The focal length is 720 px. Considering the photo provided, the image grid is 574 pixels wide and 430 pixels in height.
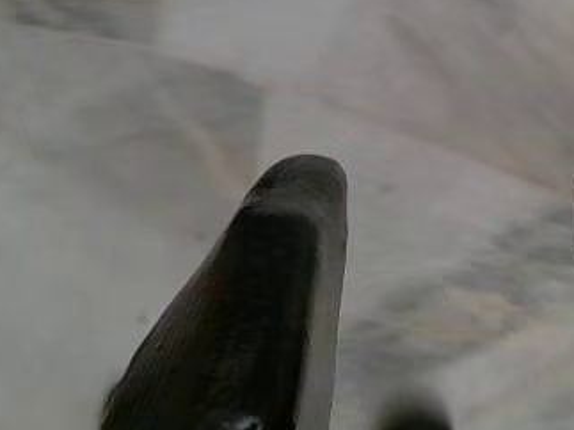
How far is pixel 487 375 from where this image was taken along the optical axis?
2.169 ft

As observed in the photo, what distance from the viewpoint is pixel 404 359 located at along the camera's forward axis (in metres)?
0.674

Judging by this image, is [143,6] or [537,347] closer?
[537,347]

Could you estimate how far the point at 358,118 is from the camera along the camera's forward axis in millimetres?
698

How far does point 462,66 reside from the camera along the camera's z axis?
2.245ft

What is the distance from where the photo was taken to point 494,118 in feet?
2.214

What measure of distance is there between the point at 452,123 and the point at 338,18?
0.161 meters

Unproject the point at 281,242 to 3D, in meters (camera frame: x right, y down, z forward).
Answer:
(0.000, 0.002, 0.069)

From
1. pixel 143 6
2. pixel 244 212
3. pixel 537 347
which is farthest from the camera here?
pixel 143 6

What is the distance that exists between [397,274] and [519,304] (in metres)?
0.115

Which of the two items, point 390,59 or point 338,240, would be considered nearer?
point 338,240

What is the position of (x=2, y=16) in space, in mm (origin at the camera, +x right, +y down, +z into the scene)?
(-321, -225, 829)

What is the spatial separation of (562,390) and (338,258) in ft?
2.071

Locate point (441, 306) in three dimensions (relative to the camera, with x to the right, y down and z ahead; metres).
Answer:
(0.142, 0.084, 0.672)

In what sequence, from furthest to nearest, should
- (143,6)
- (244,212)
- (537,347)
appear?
(143,6) → (537,347) → (244,212)

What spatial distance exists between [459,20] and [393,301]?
28.1cm

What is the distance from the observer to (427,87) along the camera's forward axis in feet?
2.258

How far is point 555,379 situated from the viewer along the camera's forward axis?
652mm

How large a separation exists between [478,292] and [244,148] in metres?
0.264

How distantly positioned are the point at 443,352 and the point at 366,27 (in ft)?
1.059

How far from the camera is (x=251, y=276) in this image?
0.066 m

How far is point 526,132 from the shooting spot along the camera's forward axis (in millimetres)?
670

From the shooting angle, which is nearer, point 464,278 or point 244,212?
point 244,212
